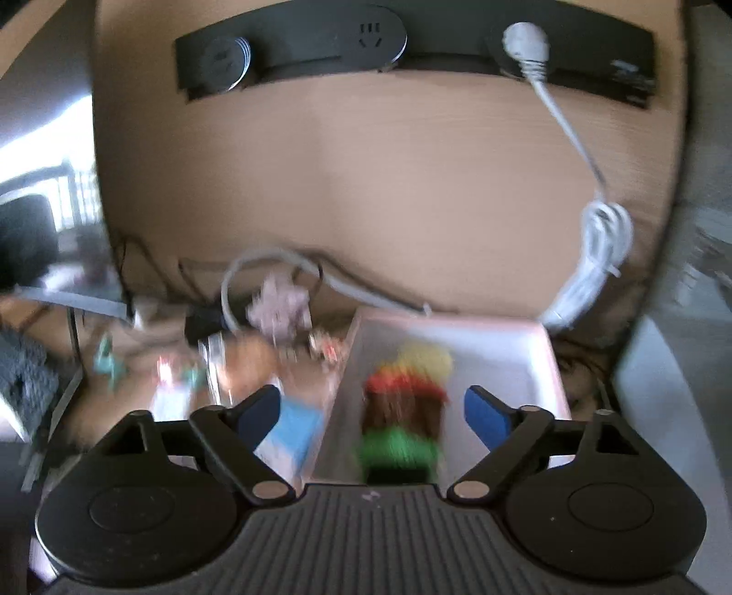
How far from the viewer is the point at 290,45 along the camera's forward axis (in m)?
0.237

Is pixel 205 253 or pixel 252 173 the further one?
pixel 205 253

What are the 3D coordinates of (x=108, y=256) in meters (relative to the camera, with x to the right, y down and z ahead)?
(-0.275, -0.059, 0.277)

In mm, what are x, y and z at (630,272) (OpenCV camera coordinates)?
(276, -43, 289)

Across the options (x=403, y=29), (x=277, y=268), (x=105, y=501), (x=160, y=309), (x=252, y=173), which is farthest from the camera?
(x=160, y=309)

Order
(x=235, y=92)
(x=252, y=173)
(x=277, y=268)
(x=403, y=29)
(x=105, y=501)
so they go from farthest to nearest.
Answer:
(x=277, y=268) > (x=252, y=173) > (x=235, y=92) > (x=403, y=29) > (x=105, y=501)

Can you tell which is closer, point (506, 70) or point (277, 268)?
point (506, 70)

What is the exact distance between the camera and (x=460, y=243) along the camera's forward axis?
34.6cm

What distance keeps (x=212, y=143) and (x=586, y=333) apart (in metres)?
0.482

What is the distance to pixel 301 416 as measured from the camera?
0.278 m

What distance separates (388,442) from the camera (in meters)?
0.245

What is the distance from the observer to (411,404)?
26.1 centimetres

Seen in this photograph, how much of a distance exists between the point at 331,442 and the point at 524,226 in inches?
10.65

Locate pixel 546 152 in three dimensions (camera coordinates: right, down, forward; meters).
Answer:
(0.163, -0.150, 0.266)

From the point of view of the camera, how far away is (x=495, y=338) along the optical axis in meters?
0.335

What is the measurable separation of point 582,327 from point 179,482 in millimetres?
394

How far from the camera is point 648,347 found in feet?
0.766

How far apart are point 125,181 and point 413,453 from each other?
0.515 meters

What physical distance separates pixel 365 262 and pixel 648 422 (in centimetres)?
33.5

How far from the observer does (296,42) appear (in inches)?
9.25

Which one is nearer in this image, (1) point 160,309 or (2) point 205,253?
(2) point 205,253

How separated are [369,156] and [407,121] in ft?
0.171

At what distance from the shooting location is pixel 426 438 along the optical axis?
250 mm
